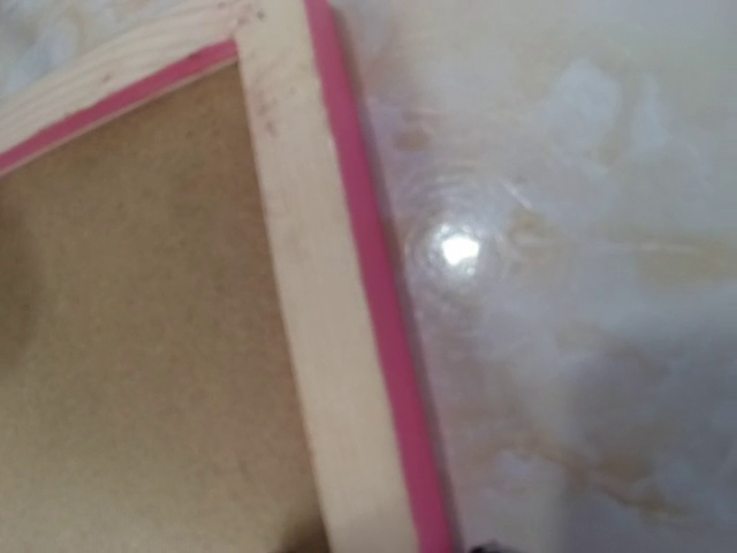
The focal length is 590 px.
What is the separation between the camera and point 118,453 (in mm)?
115

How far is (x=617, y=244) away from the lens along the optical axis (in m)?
0.10

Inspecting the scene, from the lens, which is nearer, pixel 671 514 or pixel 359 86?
pixel 671 514

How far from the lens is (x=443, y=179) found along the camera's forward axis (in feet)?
0.35

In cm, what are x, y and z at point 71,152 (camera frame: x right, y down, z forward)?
(-6.7, -2.8, 12.5)

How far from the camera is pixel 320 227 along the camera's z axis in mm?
94

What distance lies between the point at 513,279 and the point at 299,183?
40 millimetres

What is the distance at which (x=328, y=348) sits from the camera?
0.300 ft

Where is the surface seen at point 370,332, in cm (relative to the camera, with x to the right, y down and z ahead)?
(0.1, 0.9, 9.0)

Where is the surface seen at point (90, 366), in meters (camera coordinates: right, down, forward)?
(-0.059, 0.019, 0.120)

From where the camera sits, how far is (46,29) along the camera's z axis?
147 mm

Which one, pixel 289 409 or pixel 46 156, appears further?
pixel 46 156

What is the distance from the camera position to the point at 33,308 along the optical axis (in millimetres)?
127

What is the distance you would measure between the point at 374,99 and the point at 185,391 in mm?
68

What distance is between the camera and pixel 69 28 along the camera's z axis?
0.14m

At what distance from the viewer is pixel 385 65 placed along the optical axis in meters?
0.11

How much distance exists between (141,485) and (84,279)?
0.151 ft

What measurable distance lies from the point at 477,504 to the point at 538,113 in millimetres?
70

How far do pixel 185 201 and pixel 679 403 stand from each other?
0.323 ft

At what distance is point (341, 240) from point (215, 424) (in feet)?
0.14

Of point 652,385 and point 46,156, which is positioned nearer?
point 652,385
